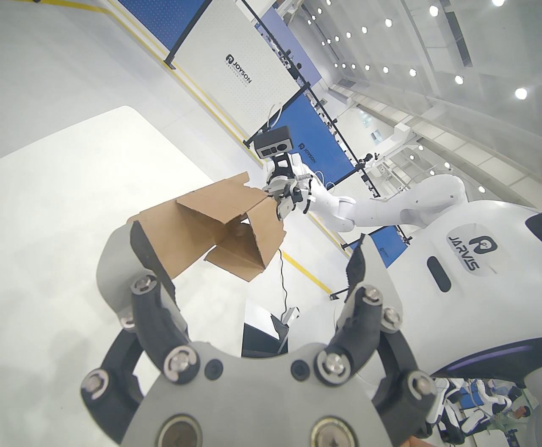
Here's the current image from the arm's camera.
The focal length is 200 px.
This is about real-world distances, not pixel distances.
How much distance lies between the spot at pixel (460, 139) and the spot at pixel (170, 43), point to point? Close to 246.4 in.
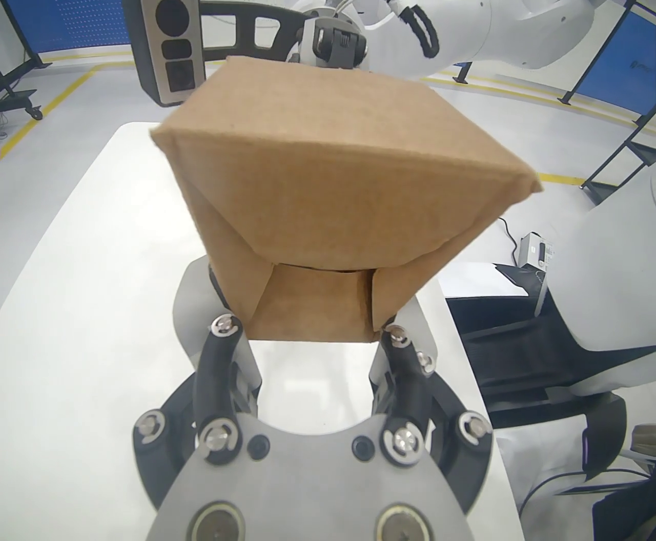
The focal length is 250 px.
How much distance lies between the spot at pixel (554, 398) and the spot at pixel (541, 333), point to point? Close to 7.6 in.
